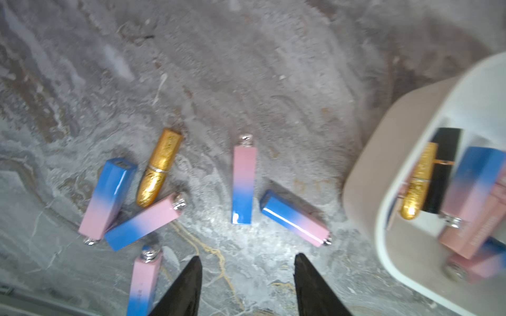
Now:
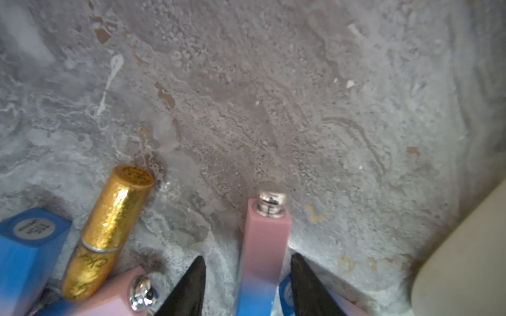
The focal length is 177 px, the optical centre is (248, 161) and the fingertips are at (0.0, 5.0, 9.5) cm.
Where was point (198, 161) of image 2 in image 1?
[206, 125]
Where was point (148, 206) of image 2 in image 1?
[179, 153]
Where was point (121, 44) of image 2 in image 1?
[166, 68]
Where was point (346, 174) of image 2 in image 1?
[288, 126]
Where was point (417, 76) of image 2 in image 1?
[317, 70]
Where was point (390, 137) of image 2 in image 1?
[310, 103]
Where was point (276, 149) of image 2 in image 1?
[247, 115]
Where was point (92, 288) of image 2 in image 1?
[152, 197]
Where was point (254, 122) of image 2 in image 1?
[234, 101]
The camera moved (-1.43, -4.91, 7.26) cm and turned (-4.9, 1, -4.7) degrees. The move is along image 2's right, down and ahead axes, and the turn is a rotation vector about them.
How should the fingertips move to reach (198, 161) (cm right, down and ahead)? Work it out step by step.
In image 1: (206, 125)
Lens distortion: small, but non-square pixels can throw off triangulation
Depth by eye ≈ 9.0 cm
Right of the camera = (x − centre x) × depth / focal length = (198 − 248) × 9.0 / 177 = -2.5 cm
Down from the camera = (y − centre y) × depth / focal length = (161 − 161) × 9.0 / 177 = 0.0 cm
From the fingertips = (right, down, depth) − fingertips = (-2.5, 0.0, 9.0) − (0.0, 5.0, 9.5) = (-2.5, -5.0, -0.5) cm
Between the fingers? no
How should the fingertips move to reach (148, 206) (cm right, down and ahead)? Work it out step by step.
In image 1: (179, 153)
Lens distortion: small
With the camera's turn undone = (179, 153) rotated by (4.9, -1, 4.7) degrees = (176, 132)
Disparity in y = 132 − 206 = -74 px
Pixels from centre = 132 − 161 = -29 px
Depth = (focal length × move down − pixels from centre × move ahead) / disparity = (177 × (-4.91) − (-29) × 7.26) / (-74) = (-869.07 − (-210.54)) / (-74) = -658.53 / (-74) = 8.9 cm
Right of the camera ≈ -5.0 cm
Down from the camera ≈ 2.1 cm
From the fingertips = (right, down, depth) − fingertips = (-5.0, 2.1, 8.9) − (0.0, 5.0, 9.5) = (-5.0, -2.9, -0.6) cm
Between the fingers? no
